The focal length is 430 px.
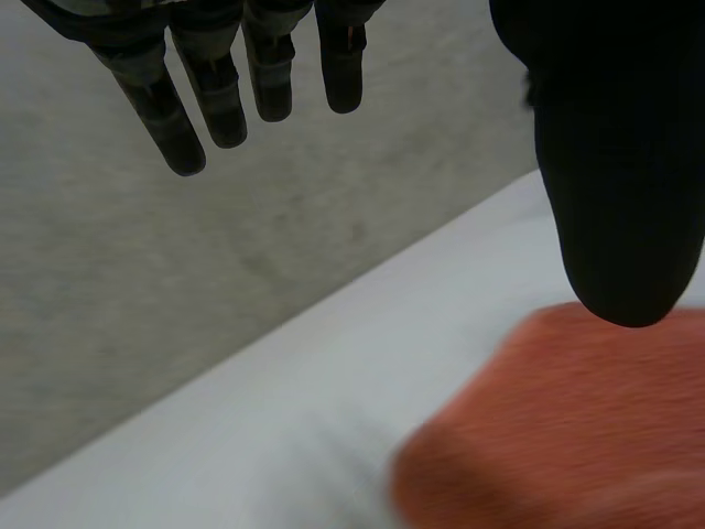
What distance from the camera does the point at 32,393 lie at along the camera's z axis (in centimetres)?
55.6

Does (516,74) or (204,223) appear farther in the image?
(516,74)

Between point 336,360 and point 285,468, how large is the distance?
151 mm

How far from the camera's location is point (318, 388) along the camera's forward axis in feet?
1.431

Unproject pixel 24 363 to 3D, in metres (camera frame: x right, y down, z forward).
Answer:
(-0.422, 0.122, 0.551)

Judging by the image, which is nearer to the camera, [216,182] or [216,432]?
[216,432]

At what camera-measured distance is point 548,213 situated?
60.9 centimetres

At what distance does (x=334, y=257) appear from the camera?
2.391ft

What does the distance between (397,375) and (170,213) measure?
0.415 metres

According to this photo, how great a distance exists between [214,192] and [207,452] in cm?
37.2

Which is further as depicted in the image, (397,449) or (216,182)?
(216,182)

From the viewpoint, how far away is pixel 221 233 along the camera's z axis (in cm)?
64.8

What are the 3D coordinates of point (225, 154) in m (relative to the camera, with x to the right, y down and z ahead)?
(-0.191, -0.169, 0.644)

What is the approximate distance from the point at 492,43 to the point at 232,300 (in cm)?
70.2

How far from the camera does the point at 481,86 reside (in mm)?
845

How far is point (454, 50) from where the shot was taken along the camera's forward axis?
0.812 meters

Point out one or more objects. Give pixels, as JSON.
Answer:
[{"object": "towel", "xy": [573, 441]}]

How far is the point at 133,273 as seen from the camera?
0.600 metres
